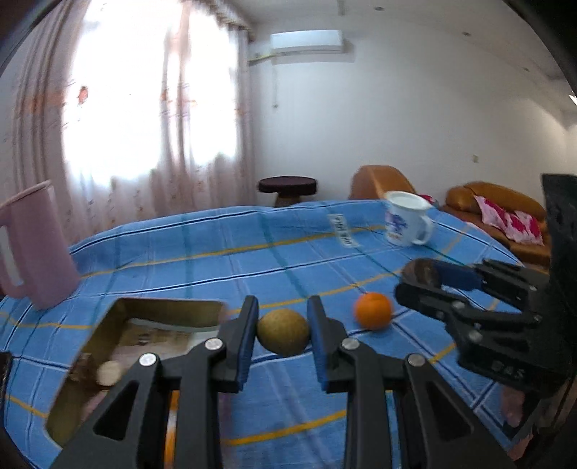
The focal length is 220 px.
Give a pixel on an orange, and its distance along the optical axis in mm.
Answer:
[373,311], 216 mm

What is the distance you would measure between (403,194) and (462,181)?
2580 millimetres

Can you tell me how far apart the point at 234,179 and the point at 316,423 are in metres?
2.181

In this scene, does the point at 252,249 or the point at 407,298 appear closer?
the point at 407,298

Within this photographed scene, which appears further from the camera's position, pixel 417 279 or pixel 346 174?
pixel 346 174

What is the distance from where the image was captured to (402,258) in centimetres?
37.0

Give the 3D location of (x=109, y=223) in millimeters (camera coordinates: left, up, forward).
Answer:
(888, 121, 873)

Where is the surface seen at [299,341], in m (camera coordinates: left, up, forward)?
(-0.008, -0.046, 0.099)

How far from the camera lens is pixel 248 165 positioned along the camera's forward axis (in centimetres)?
231.8

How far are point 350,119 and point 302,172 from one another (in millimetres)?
849

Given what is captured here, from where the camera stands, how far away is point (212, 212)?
17.01 inches

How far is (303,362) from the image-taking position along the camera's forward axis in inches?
7.60

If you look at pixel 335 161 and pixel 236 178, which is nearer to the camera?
pixel 236 178

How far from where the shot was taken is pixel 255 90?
2.113m

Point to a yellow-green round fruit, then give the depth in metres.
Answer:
[283,332], 0.098 metres

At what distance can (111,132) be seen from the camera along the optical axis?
759 millimetres

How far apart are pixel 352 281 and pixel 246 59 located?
266.3 centimetres

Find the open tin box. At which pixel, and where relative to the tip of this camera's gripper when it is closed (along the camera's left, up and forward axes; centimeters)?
[144, 318], offset (16.9, -5.3, 9.2)

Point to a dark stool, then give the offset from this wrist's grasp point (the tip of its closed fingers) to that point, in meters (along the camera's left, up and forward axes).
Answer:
[287,186], offset (-0.047, 0.597, 1.871)

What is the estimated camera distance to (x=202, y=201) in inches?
65.06

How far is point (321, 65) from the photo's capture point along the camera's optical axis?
1837 mm
